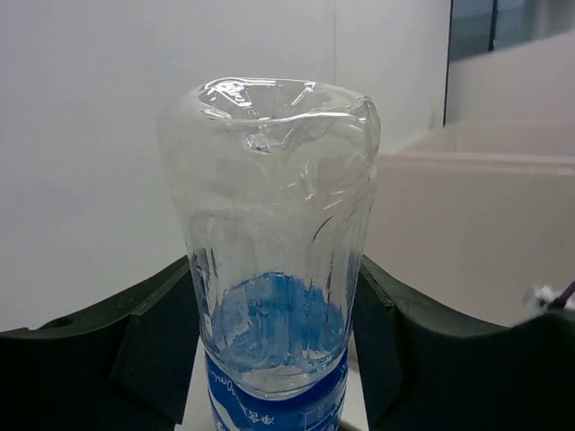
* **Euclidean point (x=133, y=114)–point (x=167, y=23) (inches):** 5.7
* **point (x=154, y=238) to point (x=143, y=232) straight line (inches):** 1.0
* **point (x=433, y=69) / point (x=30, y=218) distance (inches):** 57.2
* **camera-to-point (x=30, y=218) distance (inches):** 17.7
